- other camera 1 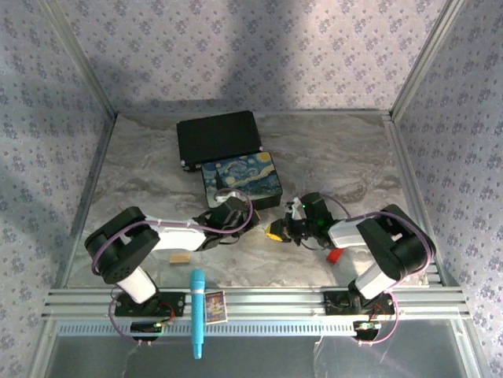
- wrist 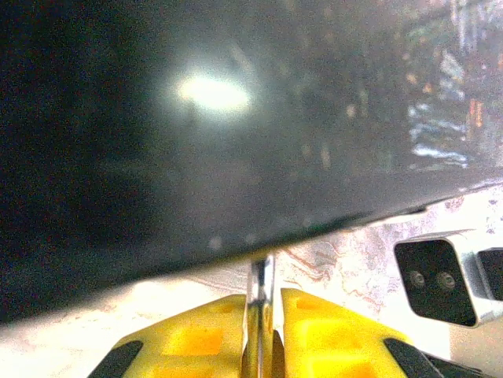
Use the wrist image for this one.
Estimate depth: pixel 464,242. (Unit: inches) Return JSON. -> {"answer_in": 5.0}
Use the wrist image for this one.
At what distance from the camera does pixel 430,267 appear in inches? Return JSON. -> {"answer_in": 5.5}
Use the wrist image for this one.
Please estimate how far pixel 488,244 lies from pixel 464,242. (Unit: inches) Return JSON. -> {"answer_in": 0.4}
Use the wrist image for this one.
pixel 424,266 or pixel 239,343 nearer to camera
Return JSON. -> {"answer": "pixel 239,343"}
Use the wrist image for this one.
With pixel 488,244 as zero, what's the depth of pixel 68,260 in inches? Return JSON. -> {"answer_in": -1.5}
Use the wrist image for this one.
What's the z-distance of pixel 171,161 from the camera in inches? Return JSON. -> {"answer_in": 4.3}
